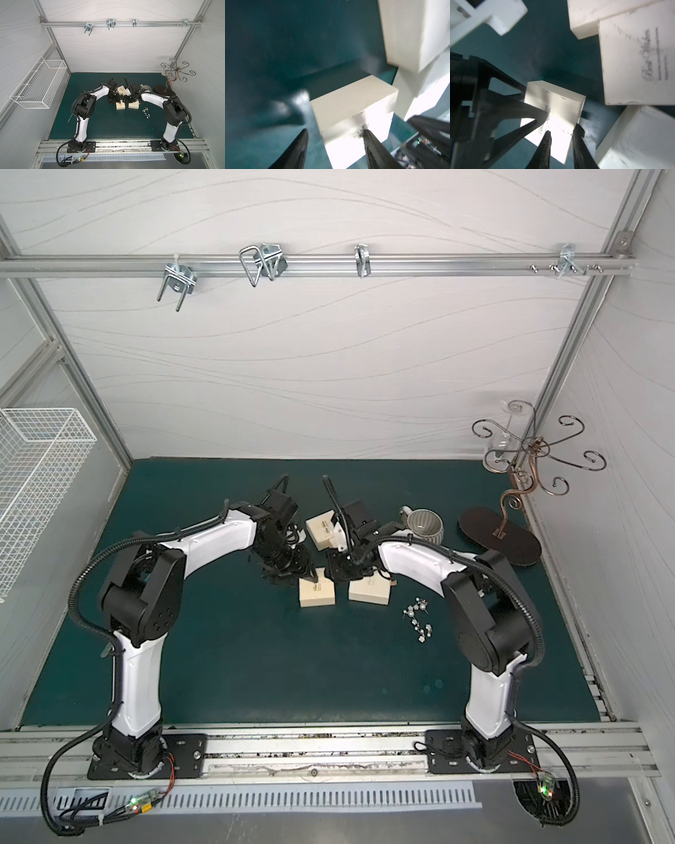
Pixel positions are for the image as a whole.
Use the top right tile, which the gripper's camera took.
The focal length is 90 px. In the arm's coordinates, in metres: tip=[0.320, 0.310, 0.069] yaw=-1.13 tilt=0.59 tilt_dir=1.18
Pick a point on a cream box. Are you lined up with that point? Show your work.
Cream box: pixel (641, 58)
Going straight down, the gripper lands at: (565, 128)
Gap right in the image ~ 0.072 m
Gap up in the image ~ 0.072 m
Image right, in the arm's axes = (cos(yaw), sin(yaw)) = (cos(-1.13), sin(-1.13)) = (0.427, -0.904)
Image up, in the arm's axes = (-sin(yaw), cos(yaw)) = (0.904, 0.427)
Move = gap right * image right + gap up * image up = 0.072 * (0.427, -0.904) + 0.072 * (0.904, 0.427) = (0.096, -0.034) m
New position = tip + move = (0.320, 0.310) + (0.096, -0.034) = (0.416, 0.276) m
Length of the move = sqrt(0.096**2 + (-0.034)**2) = 0.102 m
Lined up (within 0.02 m)? 0.102 >= 0.02, so no
